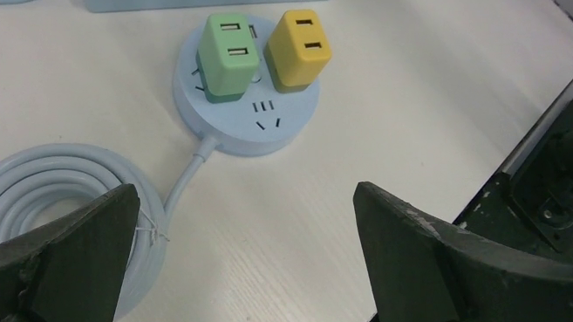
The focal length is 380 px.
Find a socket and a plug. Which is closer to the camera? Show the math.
Socket: at (256, 123), depth ~ 26.3 cm
Plug: at (297, 53), depth ~ 23.7 cm
Depths: 23.7 < 26.3
Closer: plug
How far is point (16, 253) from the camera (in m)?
0.08
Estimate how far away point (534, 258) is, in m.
0.08
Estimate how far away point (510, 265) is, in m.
0.07
